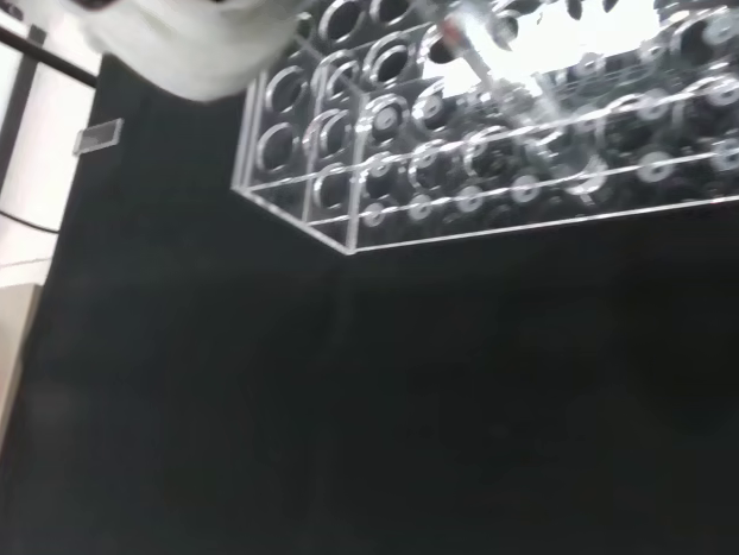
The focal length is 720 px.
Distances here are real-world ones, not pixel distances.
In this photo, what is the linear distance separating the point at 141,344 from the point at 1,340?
5.60 inches

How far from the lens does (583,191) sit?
267mm

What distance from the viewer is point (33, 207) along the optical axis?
6.768 feet

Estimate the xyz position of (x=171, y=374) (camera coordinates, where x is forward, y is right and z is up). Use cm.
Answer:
(37.1, -10.1, -5.0)

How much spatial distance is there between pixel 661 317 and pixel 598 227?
41mm

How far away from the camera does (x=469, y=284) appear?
0.944 ft

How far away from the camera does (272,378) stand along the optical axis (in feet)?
1.09

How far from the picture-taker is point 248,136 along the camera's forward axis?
0.927ft

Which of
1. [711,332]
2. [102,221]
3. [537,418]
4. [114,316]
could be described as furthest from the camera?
[102,221]

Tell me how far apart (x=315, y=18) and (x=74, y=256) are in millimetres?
250

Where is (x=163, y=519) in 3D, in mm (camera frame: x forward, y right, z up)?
(342, -96, -113)

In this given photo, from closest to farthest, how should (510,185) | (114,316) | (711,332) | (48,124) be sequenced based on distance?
1. (711,332)
2. (510,185)
3. (114,316)
4. (48,124)

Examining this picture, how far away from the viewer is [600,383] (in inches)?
9.72

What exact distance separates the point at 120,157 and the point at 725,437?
1.247 feet

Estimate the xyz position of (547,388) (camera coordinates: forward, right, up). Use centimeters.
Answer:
(25.7, 6.3, -3.9)

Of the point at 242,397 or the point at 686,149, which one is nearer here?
the point at 686,149

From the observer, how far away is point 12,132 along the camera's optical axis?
88.72 inches

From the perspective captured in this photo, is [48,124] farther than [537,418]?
Yes

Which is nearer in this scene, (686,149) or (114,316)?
(686,149)

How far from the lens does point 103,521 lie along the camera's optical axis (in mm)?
365

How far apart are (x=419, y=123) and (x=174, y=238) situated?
7.26 inches

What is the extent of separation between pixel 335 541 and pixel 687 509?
13.1 centimetres

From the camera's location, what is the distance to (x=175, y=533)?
33.5 cm
